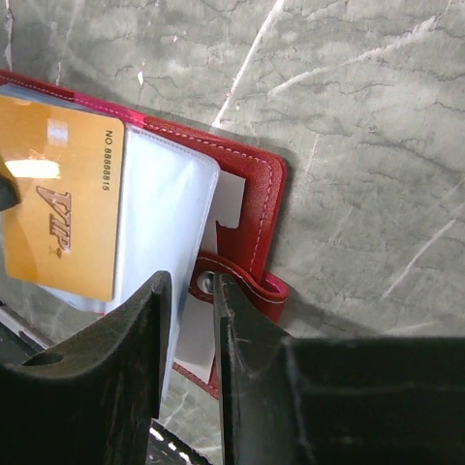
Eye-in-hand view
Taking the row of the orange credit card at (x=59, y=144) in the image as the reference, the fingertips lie below it.
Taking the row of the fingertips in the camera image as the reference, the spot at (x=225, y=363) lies below it.
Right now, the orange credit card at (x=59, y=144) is 7.7 cm from the gripper tips.
